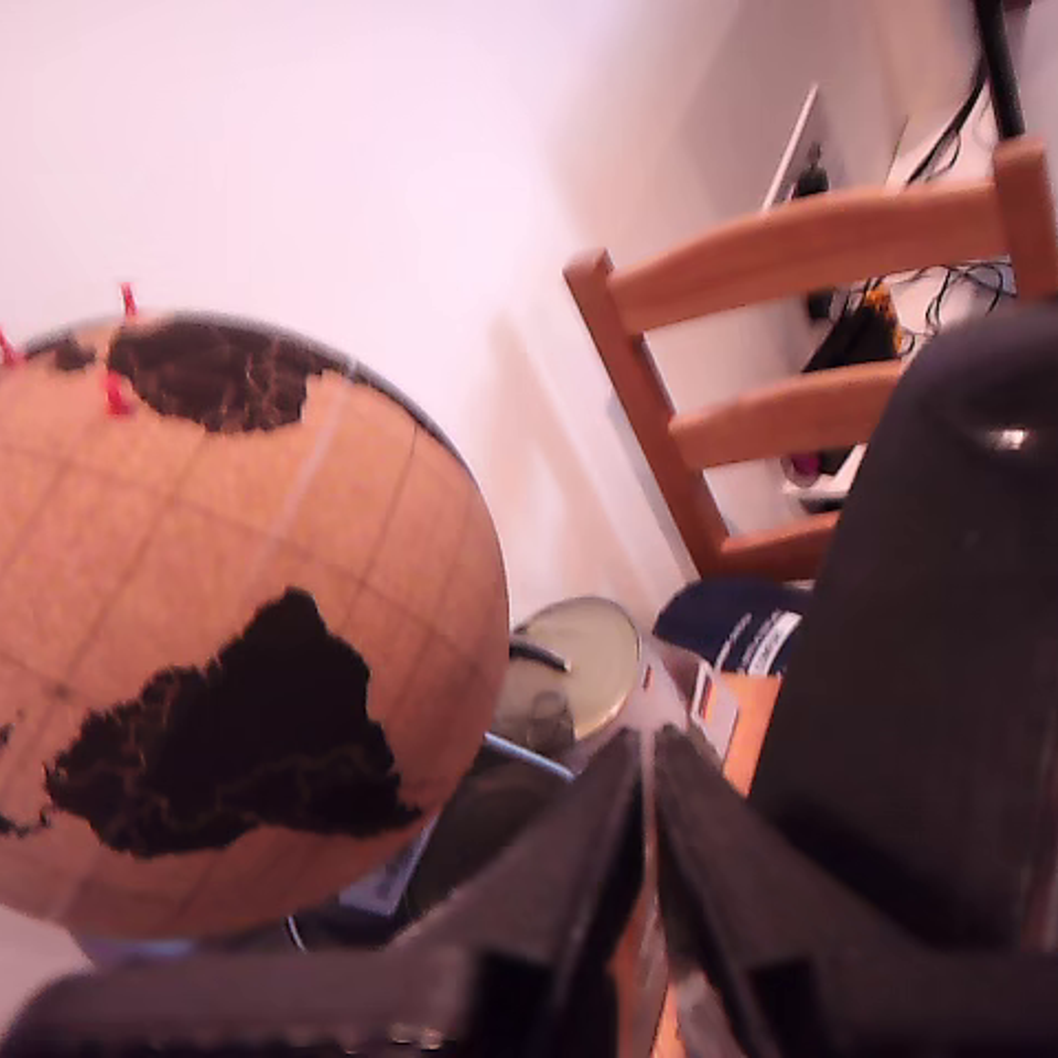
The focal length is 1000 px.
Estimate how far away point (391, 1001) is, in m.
0.055
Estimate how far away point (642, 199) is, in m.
1.020
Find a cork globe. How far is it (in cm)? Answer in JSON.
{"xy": [203, 607], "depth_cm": 30.0}
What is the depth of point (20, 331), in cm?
49.4
